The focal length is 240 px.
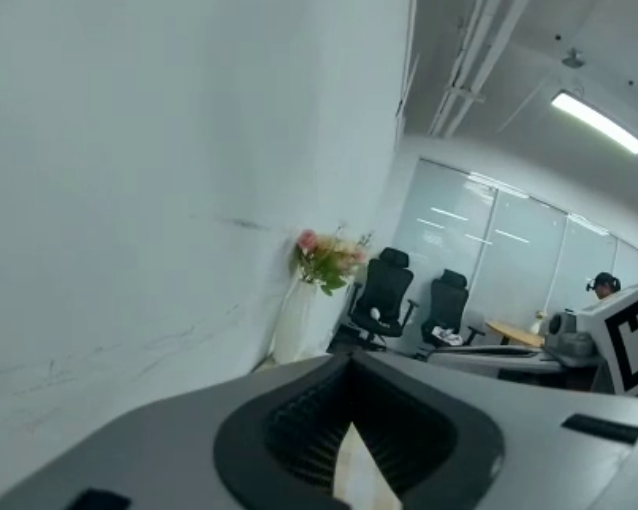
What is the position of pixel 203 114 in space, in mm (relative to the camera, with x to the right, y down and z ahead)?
(-106, -123, 185)

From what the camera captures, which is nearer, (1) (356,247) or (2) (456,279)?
(1) (356,247)

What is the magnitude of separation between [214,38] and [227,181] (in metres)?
0.14

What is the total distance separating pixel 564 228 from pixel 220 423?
3.76m

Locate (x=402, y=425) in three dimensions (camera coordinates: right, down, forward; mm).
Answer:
(29, 62, 73)

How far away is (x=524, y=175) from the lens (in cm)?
223.9

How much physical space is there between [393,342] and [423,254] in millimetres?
1118

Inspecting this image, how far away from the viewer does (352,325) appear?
2691 mm

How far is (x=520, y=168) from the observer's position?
2252 millimetres

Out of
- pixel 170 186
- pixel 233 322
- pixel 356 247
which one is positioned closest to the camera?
pixel 170 186

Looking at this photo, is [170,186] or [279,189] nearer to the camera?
[170,186]

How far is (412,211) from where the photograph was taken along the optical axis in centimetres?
265.1

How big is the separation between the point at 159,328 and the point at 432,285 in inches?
102.65

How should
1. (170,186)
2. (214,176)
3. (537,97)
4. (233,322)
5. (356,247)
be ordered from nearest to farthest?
(170,186) → (214,176) → (233,322) → (356,247) → (537,97)

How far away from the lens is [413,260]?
8.665ft

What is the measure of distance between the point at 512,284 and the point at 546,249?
669 millimetres

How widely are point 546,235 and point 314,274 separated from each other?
3.29m

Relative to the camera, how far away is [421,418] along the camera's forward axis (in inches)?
2.56

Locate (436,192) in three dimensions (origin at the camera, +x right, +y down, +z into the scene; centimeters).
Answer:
(139.1, -74.5, 257.6)

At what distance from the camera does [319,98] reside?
1.217 ft

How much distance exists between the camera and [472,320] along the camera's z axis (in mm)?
2427

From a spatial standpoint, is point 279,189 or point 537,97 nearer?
point 279,189

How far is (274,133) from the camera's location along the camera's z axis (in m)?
0.30
